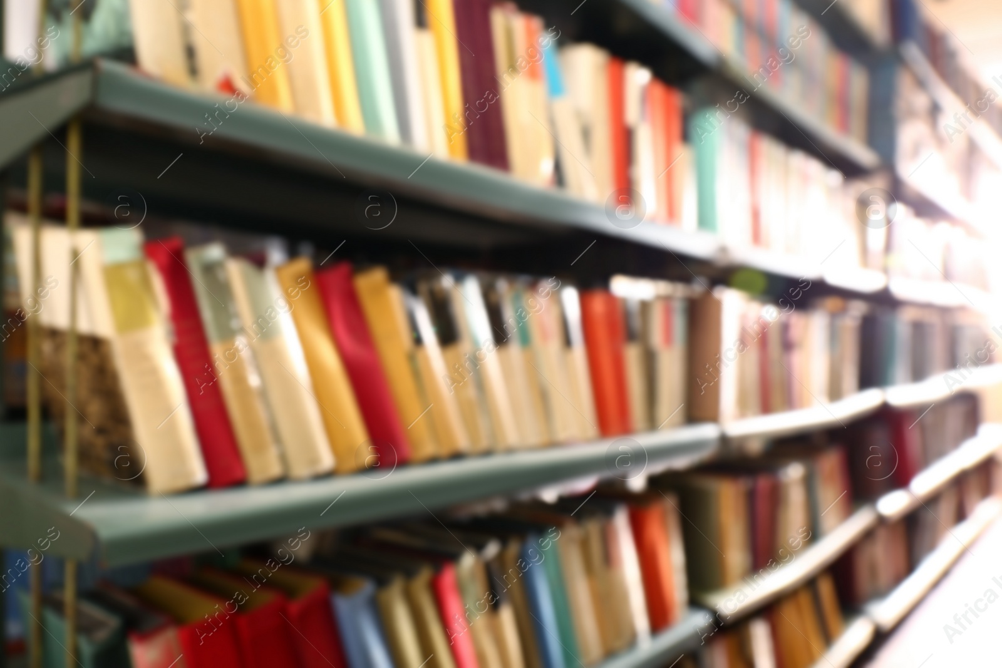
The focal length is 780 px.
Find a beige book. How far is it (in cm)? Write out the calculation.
Pixel: (143, 360)
Edges: (105, 230), (181, 489)
Apparent size = √((181 - 105)² + (489 - 230)²) = 270 px
Actual size ≈ 21.2 cm
Distance from the camera = focal length · actual size / apparent size = 780 · 21.2 / 270 = 61.2 cm
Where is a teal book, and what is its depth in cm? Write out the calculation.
Pixel: (706, 162)
Edges: (706, 107), (709, 231)
Apparent size = √((709 - 706)² + (231 - 107)²) = 124 px
Actual size ≈ 20.3 cm
Distance from the camera = focal length · actual size / apparent size = 780 · 20.3 / 124 = 127.7 cm
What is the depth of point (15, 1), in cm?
73.9
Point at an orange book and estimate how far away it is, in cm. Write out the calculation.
Pixel: (606, 360)
Edges: (597, 290), (616, 435)
Apparent size = √((616 - 597)² + (435 - 290)²) = 146 px
Actual size ≈ 19.8 cm
Distance from the camera = focal length · actual size / apparent size = 780 · 19.8 / 146 = 105.8 cm
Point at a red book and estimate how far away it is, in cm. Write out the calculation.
Pixel: (198, 365)
Edges: (163, 240), (228, 485)
Apparent size = √((228 - 163)² + (485 - 240)²) = 253 px
Actual size ≈ 21.1 cm
Distance from the camera = focal length · actual size / apparent size = 780 · 21.1 / 253 = 65.1 cm
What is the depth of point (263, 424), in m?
0.675
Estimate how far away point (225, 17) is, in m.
0.686
